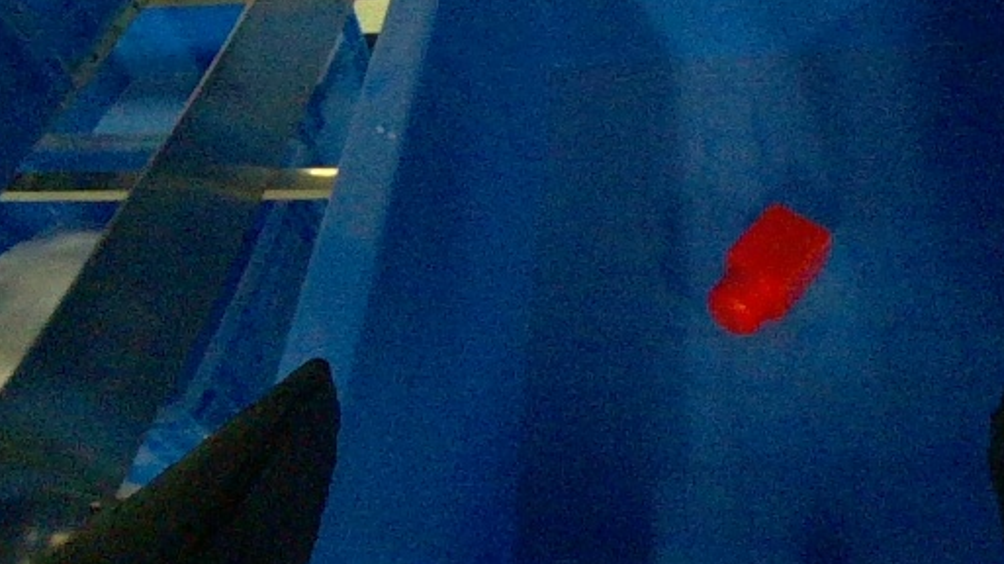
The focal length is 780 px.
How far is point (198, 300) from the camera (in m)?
0.45
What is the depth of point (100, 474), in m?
0.36
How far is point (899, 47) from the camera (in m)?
0.47
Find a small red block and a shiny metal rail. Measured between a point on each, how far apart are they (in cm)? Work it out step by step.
Small red block: at (768, 269), depth ~ 34.5 cm
Shiny metal rail: at (208, 218), depth ~ 45.9 cm
Difference in the image plane ~ 30.3 cm
Depth difference = 45.9 - 34.5 = 11.4 cm
Total distance = sqrt(difference in the image plane**2 + depth difference**2) = sqrt(30.3**2 + 11.4**2) = 32.4 cm
